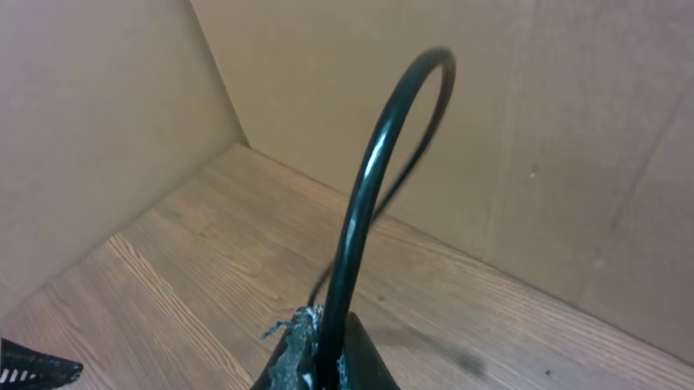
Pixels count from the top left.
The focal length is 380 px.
[request] I'd like the distance from the camera to the point at (x=56, y=74). Roughly is fine. Tell me briefly.
[reply] 706 mm from the camera.
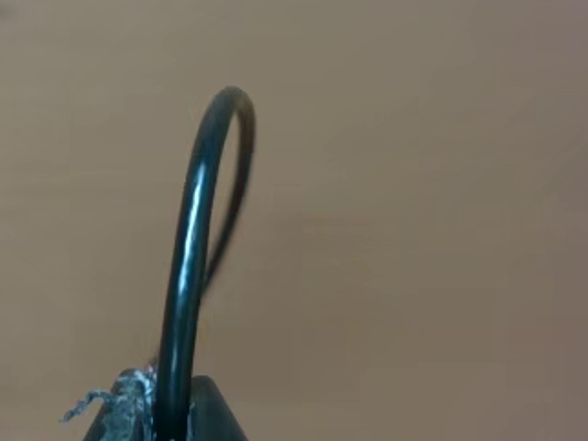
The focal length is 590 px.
[request] I'd like the distance from the camera to the point at (x=210, y=4). Roughly is fine. Tell me briefly.
[reply] 333 mm from the camera.
